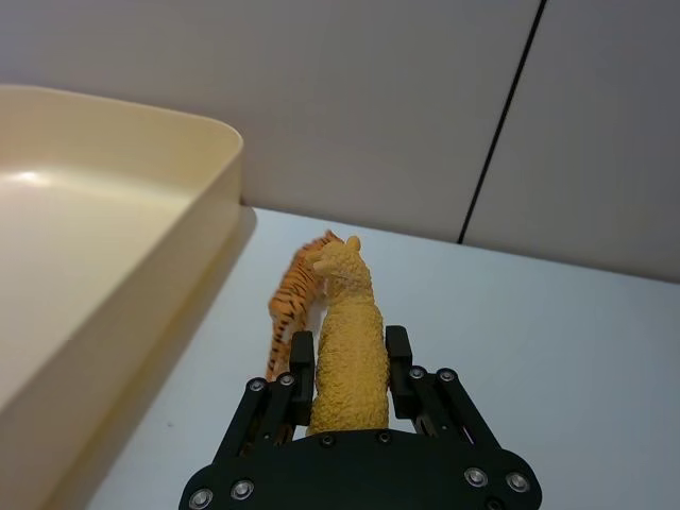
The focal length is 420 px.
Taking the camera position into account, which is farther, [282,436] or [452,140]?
[452,140]

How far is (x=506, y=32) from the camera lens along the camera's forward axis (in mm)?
304

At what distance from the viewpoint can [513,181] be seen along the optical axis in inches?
14.47

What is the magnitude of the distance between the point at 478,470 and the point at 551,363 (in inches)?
9.36

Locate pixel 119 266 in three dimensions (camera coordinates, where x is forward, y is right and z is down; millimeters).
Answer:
(316, -170, 9)

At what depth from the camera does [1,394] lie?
232 millimetres

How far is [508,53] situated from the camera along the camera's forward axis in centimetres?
31.2

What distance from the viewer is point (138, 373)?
0.252 meters

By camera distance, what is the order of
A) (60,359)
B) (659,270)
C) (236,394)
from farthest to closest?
(659,270)
(236,394)
(60,359)

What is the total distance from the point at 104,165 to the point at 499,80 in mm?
349

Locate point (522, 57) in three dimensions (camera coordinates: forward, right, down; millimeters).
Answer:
(312, 136, -149)

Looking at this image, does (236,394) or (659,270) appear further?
(659,270)

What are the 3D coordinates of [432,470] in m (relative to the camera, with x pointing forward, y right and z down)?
(0.104, 0.023, 0.054)

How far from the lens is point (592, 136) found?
33.9 centimetres

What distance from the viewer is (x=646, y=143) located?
1.109 ft

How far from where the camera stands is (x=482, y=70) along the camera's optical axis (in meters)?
0.320

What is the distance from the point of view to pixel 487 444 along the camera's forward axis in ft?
0.394

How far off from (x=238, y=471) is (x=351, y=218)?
318 millimetres

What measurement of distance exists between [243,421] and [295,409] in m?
0.019

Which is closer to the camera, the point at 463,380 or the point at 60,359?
the point at 60,359

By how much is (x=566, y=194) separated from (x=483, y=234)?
0.258 feet

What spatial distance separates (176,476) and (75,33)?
345 mm

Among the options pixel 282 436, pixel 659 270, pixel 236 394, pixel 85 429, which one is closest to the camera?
pixel 282 436
